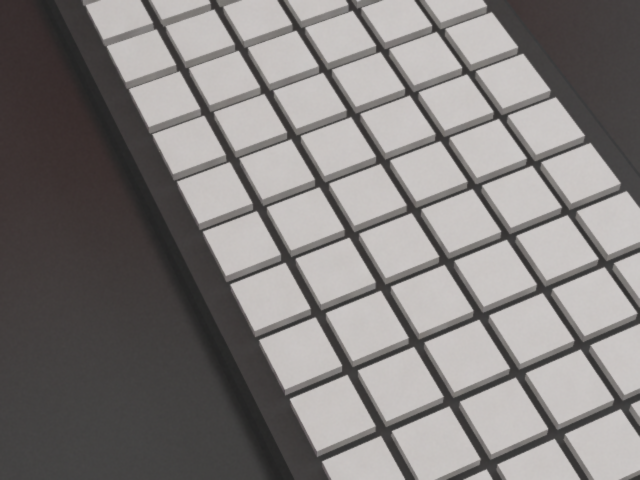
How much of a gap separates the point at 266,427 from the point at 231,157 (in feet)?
0.28

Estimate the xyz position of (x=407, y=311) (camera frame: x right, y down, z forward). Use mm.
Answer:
(23, 19, 359)

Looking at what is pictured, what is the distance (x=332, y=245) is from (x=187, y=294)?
1.66 inches

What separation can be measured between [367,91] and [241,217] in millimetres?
57

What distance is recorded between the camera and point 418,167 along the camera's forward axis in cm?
38.6

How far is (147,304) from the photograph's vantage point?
0.38 metres

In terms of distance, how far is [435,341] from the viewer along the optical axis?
353mm

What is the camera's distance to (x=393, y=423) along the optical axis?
343 millimetres

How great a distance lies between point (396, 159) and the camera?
0.39 meters

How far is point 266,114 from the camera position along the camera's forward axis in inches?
15.66

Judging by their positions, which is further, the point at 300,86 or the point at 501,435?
the point at 300,86

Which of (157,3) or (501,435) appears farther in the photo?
(157,3)

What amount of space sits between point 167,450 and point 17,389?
0.04m

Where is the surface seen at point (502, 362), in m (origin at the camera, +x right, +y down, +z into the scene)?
(0.046, 0.031, 0.349)

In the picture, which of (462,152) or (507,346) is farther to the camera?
(462,152)

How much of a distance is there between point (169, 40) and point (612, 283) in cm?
15.3

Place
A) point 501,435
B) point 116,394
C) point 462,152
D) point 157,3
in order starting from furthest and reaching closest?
point 157,3
point 462,152
point 116,394
point 501,435

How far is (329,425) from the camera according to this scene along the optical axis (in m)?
0.34

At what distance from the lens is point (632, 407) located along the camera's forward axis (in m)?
0.34

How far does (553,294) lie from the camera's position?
0.36 m

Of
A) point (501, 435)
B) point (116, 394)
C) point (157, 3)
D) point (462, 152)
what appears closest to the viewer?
point (501, 435)

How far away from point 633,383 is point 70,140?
7.14 inches

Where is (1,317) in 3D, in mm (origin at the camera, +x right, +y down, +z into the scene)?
(-88, 21, 379)
